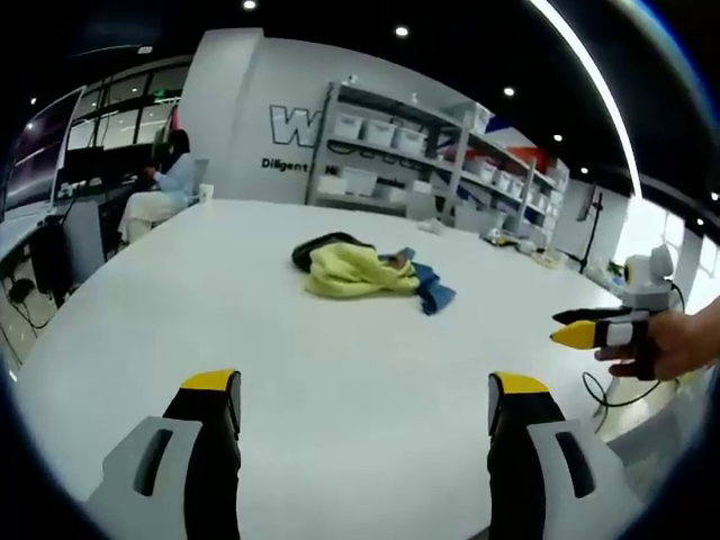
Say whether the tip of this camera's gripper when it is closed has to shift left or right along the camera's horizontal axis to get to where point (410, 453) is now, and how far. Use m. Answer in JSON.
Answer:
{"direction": "right", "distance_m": 0.041}

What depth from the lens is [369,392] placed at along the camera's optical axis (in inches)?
8.55

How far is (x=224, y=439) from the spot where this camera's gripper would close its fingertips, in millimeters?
83

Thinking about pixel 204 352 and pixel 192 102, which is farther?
pixel 192 102

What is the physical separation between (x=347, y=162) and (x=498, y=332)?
267.8cm

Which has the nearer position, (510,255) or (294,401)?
(294,401)

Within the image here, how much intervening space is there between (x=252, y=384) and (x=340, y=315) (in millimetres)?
165

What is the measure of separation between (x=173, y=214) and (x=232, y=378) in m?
2.00

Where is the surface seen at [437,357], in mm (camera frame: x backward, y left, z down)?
(-285, -93, 114)

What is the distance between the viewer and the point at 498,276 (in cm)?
67.9

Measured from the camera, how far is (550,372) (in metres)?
0.27

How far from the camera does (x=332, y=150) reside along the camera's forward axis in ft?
8.22

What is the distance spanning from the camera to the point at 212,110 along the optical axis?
1.71 m

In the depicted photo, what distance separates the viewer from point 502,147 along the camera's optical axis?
252.0 cm

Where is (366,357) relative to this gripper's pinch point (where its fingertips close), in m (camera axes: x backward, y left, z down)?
(-0.140, -0.004, 0.051)

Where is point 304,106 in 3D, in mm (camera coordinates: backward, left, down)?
(-2188, 686, -1849)

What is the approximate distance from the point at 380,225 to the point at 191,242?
71.4 cm

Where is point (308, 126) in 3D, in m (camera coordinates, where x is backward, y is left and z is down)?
(-2.312, 0.636, -1.621)

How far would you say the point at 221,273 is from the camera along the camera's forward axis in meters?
0.36

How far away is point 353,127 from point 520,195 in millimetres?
2781

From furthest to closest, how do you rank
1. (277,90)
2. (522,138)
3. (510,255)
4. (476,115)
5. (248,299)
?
(522,138) > (476,115) > (277,90) > (510,255) > (248,299)

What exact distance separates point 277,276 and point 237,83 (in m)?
2.65

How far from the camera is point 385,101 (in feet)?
6.79

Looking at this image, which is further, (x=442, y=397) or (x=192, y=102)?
(x=192, y=102)

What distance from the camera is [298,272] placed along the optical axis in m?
0.43

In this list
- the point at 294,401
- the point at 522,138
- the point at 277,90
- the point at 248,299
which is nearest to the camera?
the point at 294,401

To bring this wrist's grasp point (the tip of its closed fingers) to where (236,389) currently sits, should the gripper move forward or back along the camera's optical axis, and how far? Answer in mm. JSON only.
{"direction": "back", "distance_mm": 39}
